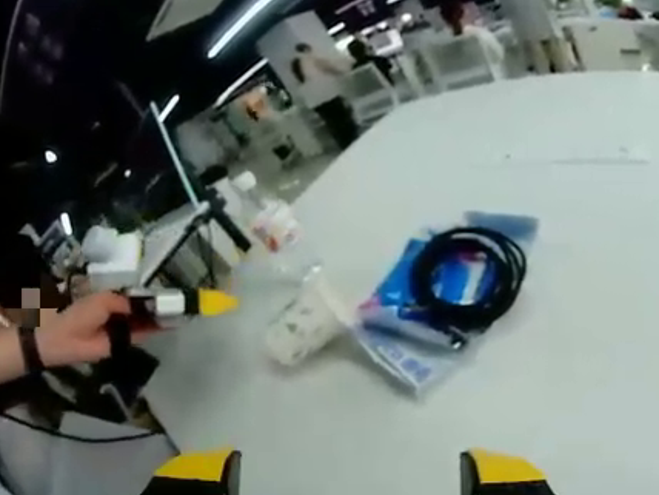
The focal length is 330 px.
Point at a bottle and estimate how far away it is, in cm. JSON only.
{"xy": [270, 218], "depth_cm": 40.7}
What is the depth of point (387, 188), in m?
0.561
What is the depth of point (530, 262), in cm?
28.7
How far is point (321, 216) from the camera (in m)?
0.623
